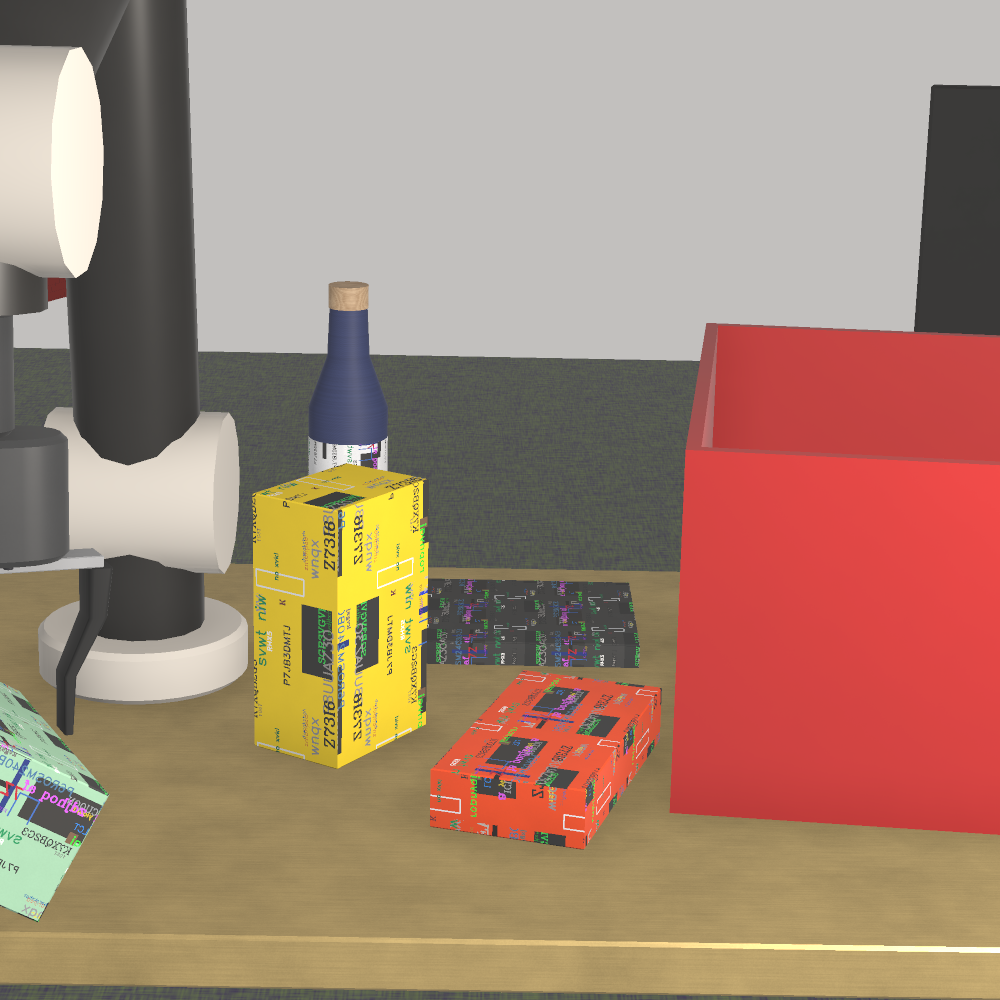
Prompt: Tell me the distance from the viewpoint to the book at (531, 623). (in meters)
Response: 1.61m

Prompt: From where this photo was taken, how far away is the box at (546, 759) (meters)?
Response: 1.31m

Prompt: Estimate depth: the spot at pixel (67, 760). (in meters)
Response: 1.07m

Prompt: How much further from the lens than the spot at pixel (42, 301) is the spot at pixel (539, 606) (meters)?
Response: 0.58m

Prompt: How far is it from the book at (531, 623) over to the box at (546, 759) (meters)?
Response: 0.30m

